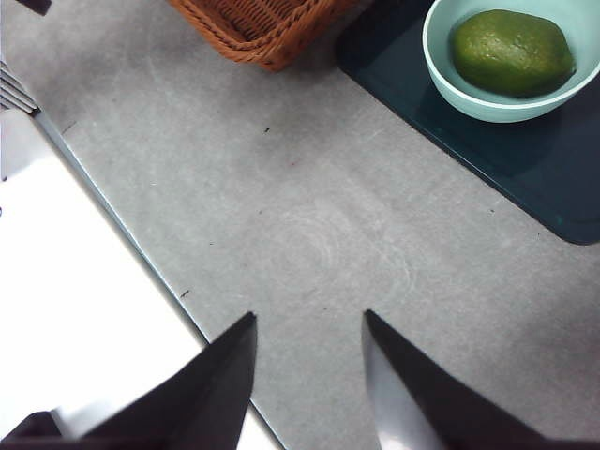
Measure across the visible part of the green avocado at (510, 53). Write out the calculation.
Actual span ~ 8.5 cm
Endpoints: (451, 42), (574, 65)
Span in the image = sqrt((574 - 451)**2 + (65 - 42)**2) = 125 px
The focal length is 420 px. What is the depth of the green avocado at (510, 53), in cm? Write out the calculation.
Distance from the camera = focal length * actual span / span in the image = 420 * 8.5 / 125 = 28.6 cm
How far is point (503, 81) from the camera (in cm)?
30.2
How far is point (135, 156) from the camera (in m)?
0.403
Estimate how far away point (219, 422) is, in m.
0.088
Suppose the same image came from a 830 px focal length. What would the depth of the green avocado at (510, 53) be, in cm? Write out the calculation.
Distance from the camera = focal length * actual span / span in the image = 830 * 8.5 / 125 = 56.4 cm
